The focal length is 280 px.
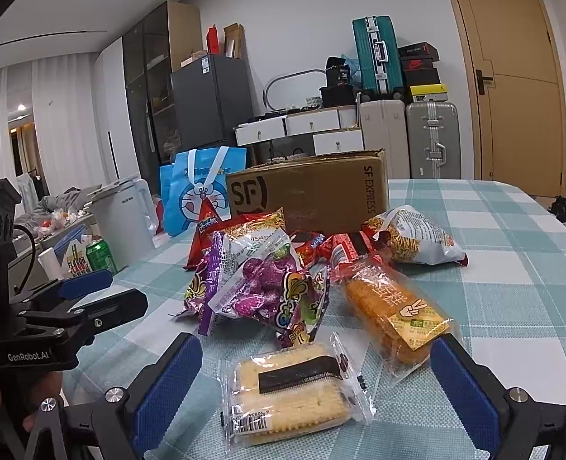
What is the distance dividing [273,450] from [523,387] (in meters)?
0.15

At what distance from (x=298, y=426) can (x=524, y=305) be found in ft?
0.67

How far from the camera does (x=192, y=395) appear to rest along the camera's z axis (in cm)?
15.6

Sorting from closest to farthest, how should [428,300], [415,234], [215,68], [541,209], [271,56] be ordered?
[428,300]
[415,234]
[541,209]
[215,68]
[271,56]

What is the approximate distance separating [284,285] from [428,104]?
181.9 centimetres

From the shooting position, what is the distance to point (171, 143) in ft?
8.54

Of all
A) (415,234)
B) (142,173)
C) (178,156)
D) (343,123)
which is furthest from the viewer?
(142,173)

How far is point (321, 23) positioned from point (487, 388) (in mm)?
2703

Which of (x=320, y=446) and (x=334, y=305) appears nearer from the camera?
(x=320, y=446)

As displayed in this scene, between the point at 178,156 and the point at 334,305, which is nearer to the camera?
the point at 334,305

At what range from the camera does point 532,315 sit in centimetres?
14.5

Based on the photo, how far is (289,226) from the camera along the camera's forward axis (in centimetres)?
33.8

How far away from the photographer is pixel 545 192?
160.6cm

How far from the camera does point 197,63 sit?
6.644 ft

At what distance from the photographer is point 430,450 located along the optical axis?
0.09 m

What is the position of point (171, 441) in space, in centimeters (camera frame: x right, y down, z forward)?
(-7.2, 12.2, 12.0)

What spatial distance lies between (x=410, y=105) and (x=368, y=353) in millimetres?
1856

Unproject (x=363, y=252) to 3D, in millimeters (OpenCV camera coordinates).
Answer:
(76, 21, 256)

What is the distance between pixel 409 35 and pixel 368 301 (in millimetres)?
2476

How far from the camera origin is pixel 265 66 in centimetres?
232.3

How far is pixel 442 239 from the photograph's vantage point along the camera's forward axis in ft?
0.77

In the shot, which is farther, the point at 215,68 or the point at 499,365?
the point at 215,68

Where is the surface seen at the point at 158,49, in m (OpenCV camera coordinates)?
(-1.333, -1.869, 2.204)
